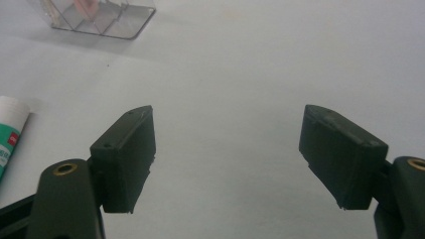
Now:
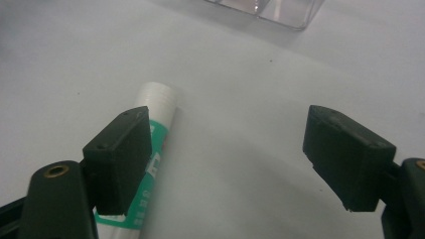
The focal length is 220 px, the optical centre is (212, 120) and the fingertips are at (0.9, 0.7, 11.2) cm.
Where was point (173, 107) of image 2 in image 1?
[24, 113]
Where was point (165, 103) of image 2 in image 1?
[13, 111]
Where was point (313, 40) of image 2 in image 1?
[141, 45]
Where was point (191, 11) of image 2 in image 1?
[57, 40]
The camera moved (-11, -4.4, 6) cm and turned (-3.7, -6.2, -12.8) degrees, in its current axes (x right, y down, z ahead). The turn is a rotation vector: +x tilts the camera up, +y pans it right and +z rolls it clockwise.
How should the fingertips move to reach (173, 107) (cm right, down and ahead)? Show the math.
Match in image 1: (24, 113)
Lens distortion: small
Without the rotation = (24, 113) rotated by (3.7, 6.2, 12.8) degrees = (67, 64)
Shift in x = 67 − 173 = -106 px
Pixels from centre = 67 − 212 = -145 px
Depth = (focal length × move right − pixels from centre × move ahead) ÷ shift = (220 × (-11) − (-145) × 6) ÷ (-106) = (-2420 − (-870)) ÷ (-106) = -1550 ÷ (-106) = 14.6 cm
Right of the camera = (x − centre x) × depth ÷ focal length = (173 − 212) × 14.6 ÷ 220 = -2.6 cm
Down from the camera = (y − centre y) × depth ÷ focal length = (107 − 120) × 14.6 ÷ 220 = -0.9 cm
From the fingertips = (right, down, depth) − fingertips = (-2.6, -0.9, 14.6) − (0.9, 0.7, 11.2) = (-3.5, -1.6, 3.4) cm
Would the fingertips close on that exact spot? no
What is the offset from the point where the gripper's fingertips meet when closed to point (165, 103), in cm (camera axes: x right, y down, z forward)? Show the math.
Match in image 1: (13, 111)
Lens distortion: small
Without the rotation = (13, 111) rotated by (3.7, 6.2, 12.8) degrees = (58, 60)
Shift in x = 58 − 165 = -107 px
Pixels from centre = 58 − 212 = -154 px
Depth = (focal length × move right − pixels from centre × move ahead) ÷ shift = (220 × (-11) − (-154) × 6) ÷ (-107) = (-2420 − (-924)) ÷ (-107) = -1496 ÷ (-107) = 14.0 cm
Right of the camera = (x − centre x) × depth ÷ focal length = (165 − 212) × 14.0 ÷ 220 = -3.0 cm
Down from the camera = (y − centre y) × depth ÷ focal length = (103 − 120) × 14.0 ÷ 220 = -1.1 cm
From the fingertips = (right, down, depth) − fingertips = (-3.0, -1.1, 14.0) − (0.9, 0.7, 11.2) = (-3.9, -1.8, 2.8) cm
Would the fingertips close on that exact spot? no
